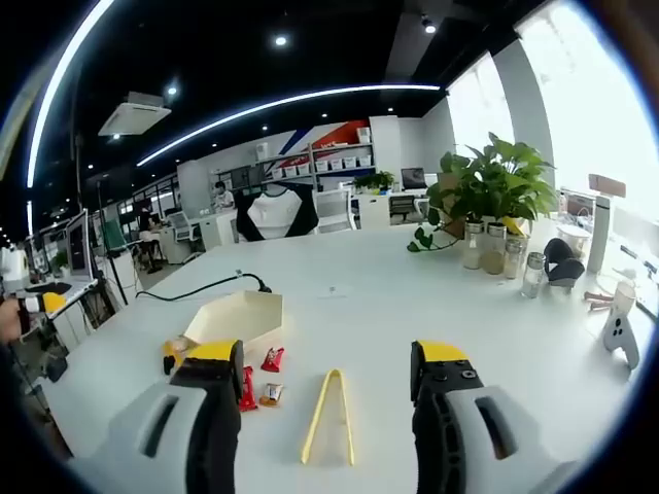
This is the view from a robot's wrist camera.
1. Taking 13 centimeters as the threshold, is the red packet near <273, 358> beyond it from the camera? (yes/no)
yes
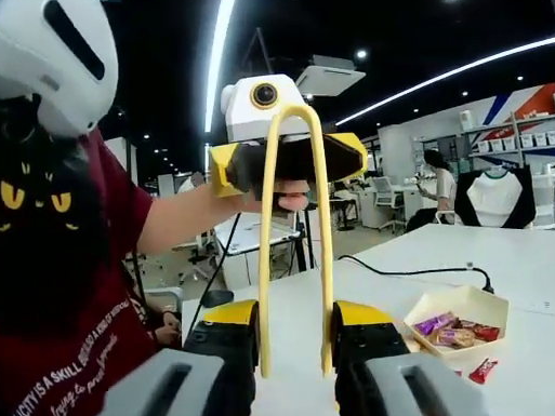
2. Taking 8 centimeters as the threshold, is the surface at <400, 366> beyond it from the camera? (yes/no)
no
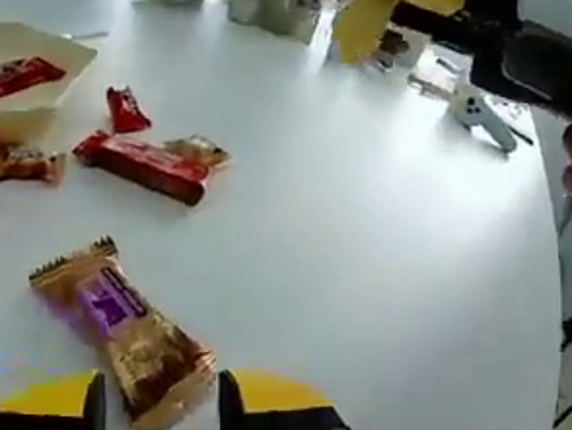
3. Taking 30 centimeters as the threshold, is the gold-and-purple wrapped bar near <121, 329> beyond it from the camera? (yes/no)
no
